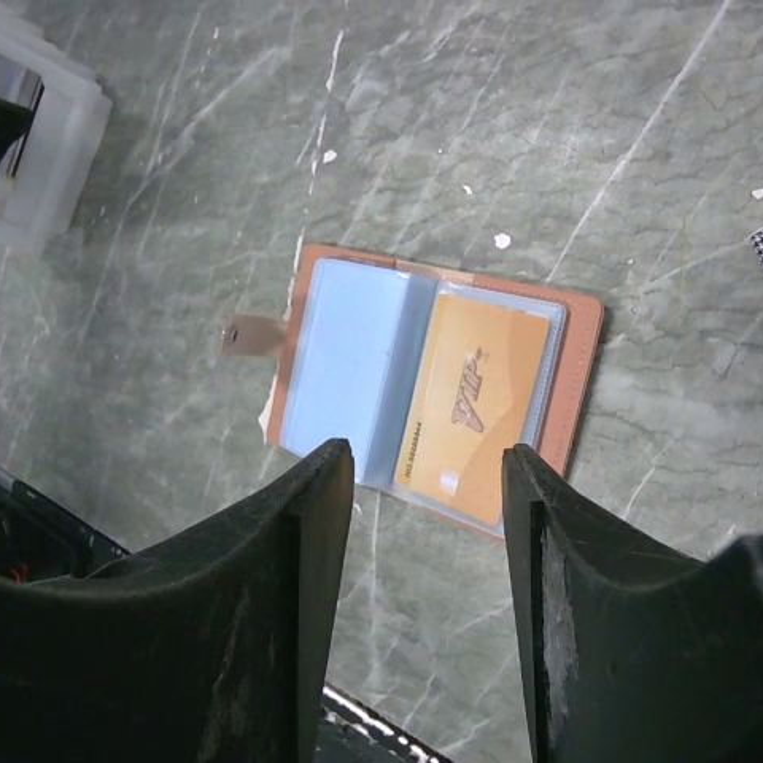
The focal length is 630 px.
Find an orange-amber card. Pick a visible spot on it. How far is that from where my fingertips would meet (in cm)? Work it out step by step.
Where the fingertips would meet: pixel (437, 447), depth ~ 14.9 cm
Orange-amber card: pixel (482, 348), depth ~ 25.4 cm
Ahead = object depth - fingertip depth = 25.4 - 14.9 = 10.5 cm
Right of the fingertips ~ 1.6 cm
Down from the fingertips ~ -2.8 cm
Total distance = sqrt(ahead**2 + right**2 + down**2) = sqrt(10.5**2 + 1.6**2 + (-2.8)**2) = 11.0 cm
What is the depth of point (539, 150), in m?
0.254
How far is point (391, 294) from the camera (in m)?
0.276
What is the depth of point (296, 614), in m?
0.107
